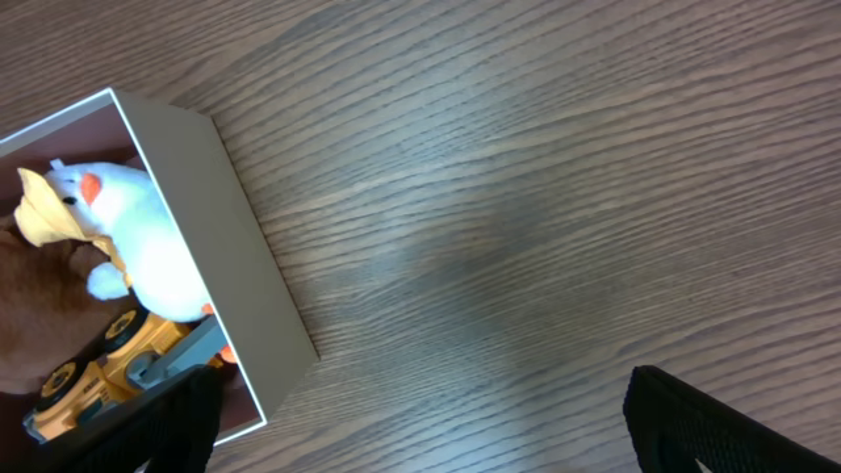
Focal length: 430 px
- How far are the tips of the gripper jaws from the brown plush (cm)? Return JSON.
- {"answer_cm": 26.9}
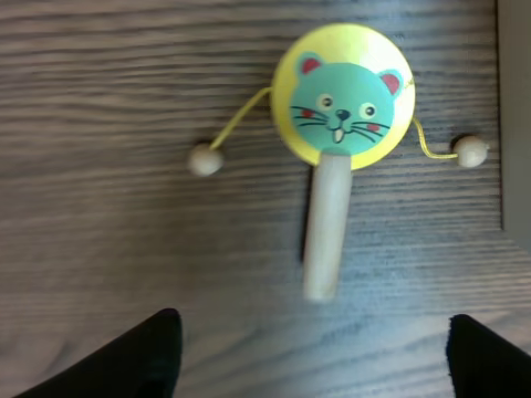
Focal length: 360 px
- How far are the tips of the gripper jaws from the white stick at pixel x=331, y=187 (cm)? Return JSON.
- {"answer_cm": 5.3}
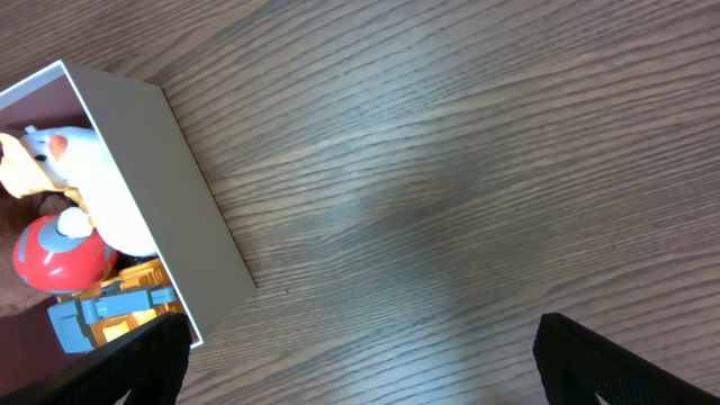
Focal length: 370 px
- How far are the tips of the gripper jaws from the brown plush (cm)? Return JSON.
- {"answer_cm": 29.8}
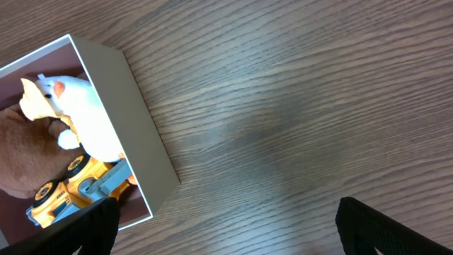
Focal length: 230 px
- How far are the tips of the gripper jaws from the brown plush (cm)? Return JSON.
- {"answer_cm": 26.2}
